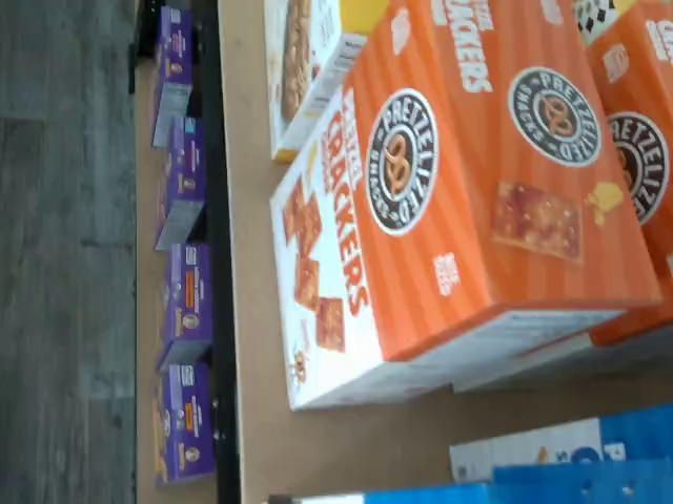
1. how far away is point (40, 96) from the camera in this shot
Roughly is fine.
about 1171 millimeters
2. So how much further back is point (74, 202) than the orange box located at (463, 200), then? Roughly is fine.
about 906 millimeters
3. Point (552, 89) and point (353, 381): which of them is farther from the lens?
point (353, 381)
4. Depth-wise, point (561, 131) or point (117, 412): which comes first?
point (561, 131)
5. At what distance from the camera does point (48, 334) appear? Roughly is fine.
about 1018 millimeters
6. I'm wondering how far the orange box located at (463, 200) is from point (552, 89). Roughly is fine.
about 64 millimeters
